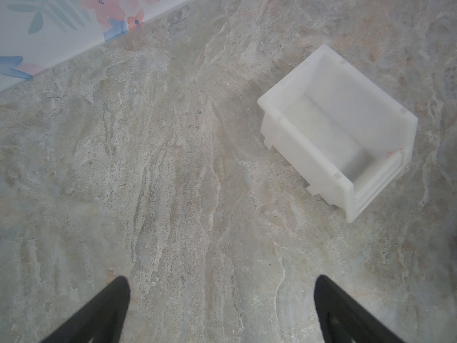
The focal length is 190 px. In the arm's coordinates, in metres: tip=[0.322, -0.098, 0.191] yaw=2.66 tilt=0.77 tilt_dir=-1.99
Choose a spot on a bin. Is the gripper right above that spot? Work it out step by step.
Bin: at (302, 155)
Going straight down, the gripper lands at: (232, 251)
Gap right in the image ≈ 0.087 m
Gap up in the image ≈ 0.105 m
Image right, in the arm's axes = (cos(yaw), sin(yaw)) = (cos(2.66), sin(2.66)) = (-0.886, 0.463)
Image up, in the arm's axes = (-sin(yaw), cos(yaw)) = (-0.463, -0.886)
Move = gap right × image right + gap up × image up = 0.087 × (-0.886, 0.463) + 0.105 × (-0.463, -0.886) = (-0.126, -0.053) m
Goal = tip + move = (0.322, -0.098) + (-0.126, -0.053) = (0.196, -0.151) m
Distance to move = √((-0.126)² + (-0.053)²) = 0.137 m
Lined up (within 0.02 m)? 0.137 ≥ 0.02, so no
